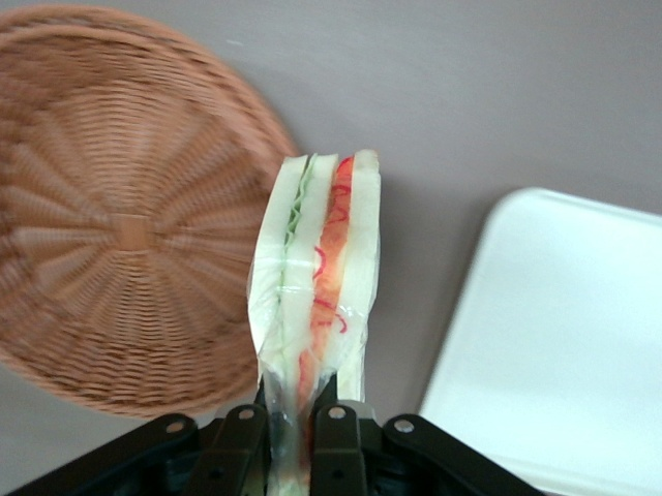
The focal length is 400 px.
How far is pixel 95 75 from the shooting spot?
0.275m

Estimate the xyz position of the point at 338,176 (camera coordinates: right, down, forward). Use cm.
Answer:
(0.2, -3.4, 17.5)

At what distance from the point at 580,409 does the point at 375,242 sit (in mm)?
323

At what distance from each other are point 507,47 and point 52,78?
1.020 feet

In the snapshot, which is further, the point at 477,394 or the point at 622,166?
the point at 477,394

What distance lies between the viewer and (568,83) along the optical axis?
0.908 ft

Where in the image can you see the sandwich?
[316,299]

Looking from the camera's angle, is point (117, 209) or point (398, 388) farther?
point (398, 388)

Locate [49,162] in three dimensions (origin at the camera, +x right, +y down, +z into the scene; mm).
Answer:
(-218, -70, 305)

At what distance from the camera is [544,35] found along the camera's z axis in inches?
10.59

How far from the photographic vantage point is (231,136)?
28.7 centimetres

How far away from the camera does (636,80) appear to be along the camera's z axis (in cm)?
27.4

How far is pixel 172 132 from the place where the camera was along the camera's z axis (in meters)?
0.291

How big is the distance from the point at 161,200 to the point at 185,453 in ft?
0.795

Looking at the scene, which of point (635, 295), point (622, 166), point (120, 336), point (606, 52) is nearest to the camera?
point (606, 52)

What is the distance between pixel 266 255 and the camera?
14.7 centimetres

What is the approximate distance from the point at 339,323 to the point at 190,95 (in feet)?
0.701

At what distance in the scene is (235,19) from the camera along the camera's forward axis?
0.277 m
